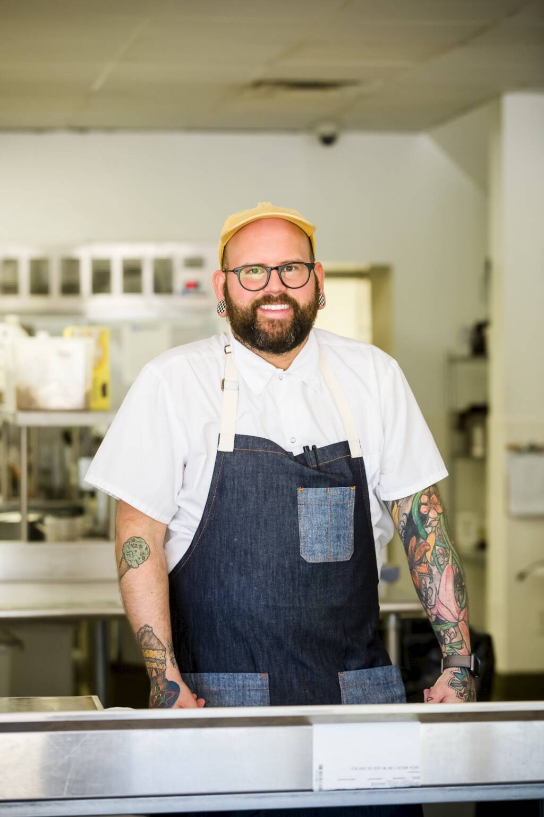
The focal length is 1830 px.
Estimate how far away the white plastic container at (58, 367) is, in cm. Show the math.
Edges: (14, 372), (90, 372)
Physical size: about 21.0 cm
Size in the image = 90 - 14 = 76 px
Depth = focal length * physical size / size in the image = 1830 * 21.0 / 76 = 505.7 cm
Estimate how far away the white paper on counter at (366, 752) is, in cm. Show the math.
Edges: (312, 758), (421, 754)
Physical size: about 15.4 cm
Size in the image = sqrt((421 - 312)^2 + (758 - 754)^2) = 109 px
Depth = focal length * physical size / size in the image = 1830 * 15.4 / 109 = 258.6 cm
